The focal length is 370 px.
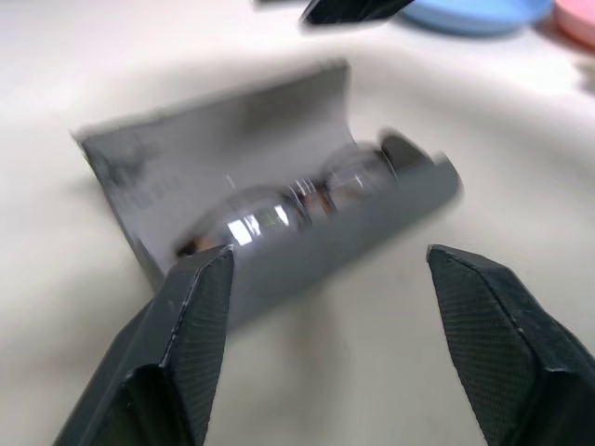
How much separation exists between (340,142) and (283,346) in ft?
0.453

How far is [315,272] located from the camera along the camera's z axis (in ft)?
0.491

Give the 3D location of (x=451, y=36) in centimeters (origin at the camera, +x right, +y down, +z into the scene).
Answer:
(15.9, -19.5, 38.0)

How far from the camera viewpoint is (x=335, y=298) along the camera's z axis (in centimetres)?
15.8

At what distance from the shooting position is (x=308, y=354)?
13.9cm

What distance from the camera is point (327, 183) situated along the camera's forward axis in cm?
20.1

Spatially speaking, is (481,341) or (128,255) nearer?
(481,341)

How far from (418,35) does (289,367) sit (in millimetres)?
367

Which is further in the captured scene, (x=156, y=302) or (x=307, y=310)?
(x=307, y=310)

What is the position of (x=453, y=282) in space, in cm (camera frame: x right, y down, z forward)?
(3.8, 1.5, 8.9)

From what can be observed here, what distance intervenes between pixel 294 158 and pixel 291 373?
4.91 inches

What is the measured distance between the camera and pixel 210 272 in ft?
0.268

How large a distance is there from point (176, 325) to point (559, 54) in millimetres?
460

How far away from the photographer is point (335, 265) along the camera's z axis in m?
0.155

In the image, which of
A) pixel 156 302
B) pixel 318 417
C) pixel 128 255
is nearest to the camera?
pixel 156 302

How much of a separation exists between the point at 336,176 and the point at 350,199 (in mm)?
22

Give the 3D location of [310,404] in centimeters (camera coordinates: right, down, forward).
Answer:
(0.4, 6.2, 12.5)

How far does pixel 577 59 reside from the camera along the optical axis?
36.4 centimetres

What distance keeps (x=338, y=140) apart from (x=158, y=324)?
19.1 cm

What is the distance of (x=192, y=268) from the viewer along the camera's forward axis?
7.9 centimetres

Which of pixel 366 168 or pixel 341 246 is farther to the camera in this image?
pixel 366 168

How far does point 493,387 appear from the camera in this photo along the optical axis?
69 mm

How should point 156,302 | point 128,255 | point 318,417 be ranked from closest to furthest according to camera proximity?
1. point 156,302
2. point 318,417
3. point 128,255
